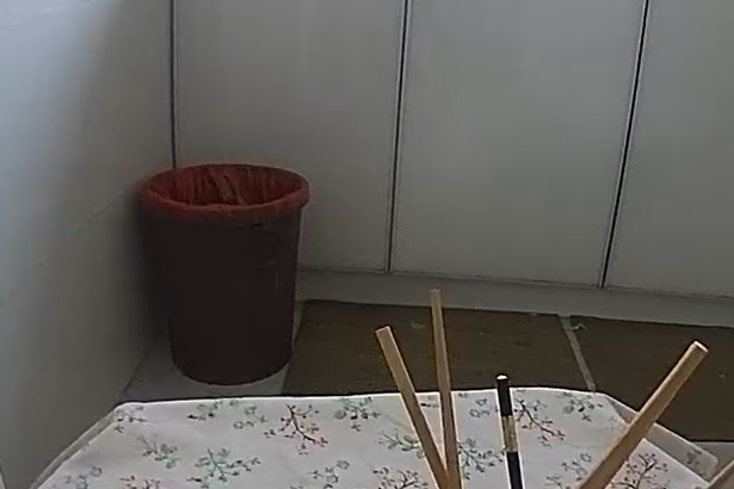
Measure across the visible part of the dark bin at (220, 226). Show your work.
Actual size ≈ 22.2 cm
Opposite edges: (153, 274), (295, 274)
Size in pixels = 295 - 153 = 142 px
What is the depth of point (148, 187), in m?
1.031
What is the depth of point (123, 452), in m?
0.561
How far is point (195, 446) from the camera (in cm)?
57.5
